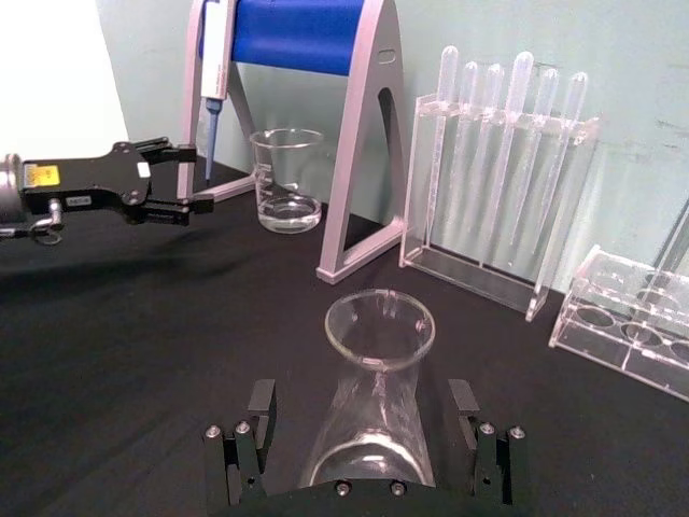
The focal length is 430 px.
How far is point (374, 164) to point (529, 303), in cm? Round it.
Estimated: 27 centimetres.

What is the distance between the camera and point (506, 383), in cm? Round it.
Somewhere near 34 centimetres.

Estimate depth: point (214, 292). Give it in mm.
I'd estimate 445 millimetres.

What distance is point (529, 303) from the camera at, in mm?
Approximately 430 millimetres.

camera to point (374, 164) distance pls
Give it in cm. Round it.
I'd estimate 57 centimetres.

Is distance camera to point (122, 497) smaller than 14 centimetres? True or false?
False

